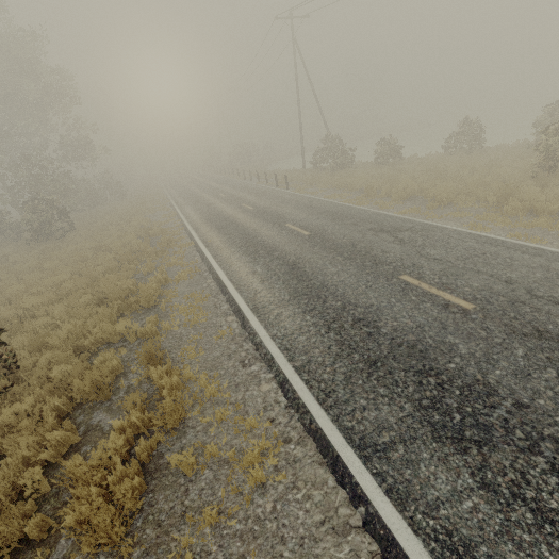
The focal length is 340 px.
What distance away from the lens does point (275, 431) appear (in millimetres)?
4707

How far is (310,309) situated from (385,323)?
1738mm

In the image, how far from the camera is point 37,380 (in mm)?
7012

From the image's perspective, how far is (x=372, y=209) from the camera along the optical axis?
14998 millimetres

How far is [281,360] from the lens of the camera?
615 cm

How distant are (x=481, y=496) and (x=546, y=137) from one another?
1596 centimetres

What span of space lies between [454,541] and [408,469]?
0.79 m

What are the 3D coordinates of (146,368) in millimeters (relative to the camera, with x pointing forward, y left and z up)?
(6949, 2758, -1861)

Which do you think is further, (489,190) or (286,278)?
(489,190)

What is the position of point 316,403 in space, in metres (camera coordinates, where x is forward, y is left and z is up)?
(5.02, -0.56, -1.85)

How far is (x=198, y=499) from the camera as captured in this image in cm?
409

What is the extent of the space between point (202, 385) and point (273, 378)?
1.30m

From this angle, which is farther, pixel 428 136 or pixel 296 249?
pixel 428 136

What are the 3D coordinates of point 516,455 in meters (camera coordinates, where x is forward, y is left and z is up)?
(3.69, -2.61, -1.93)

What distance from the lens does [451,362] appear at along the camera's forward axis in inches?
204

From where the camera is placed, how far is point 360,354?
5.81 m

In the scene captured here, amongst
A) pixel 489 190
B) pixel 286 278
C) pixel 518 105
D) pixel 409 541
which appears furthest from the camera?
pixel 518 105

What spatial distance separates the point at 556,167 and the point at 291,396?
591 inches

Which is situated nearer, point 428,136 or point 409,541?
point 409,541

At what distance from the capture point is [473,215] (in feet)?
40.2

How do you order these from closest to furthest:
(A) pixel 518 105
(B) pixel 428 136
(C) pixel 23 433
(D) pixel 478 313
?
(C) pixel 23 433
(D) pixel 478 313
(B) pixel 428 136
(A) pixel 518 105
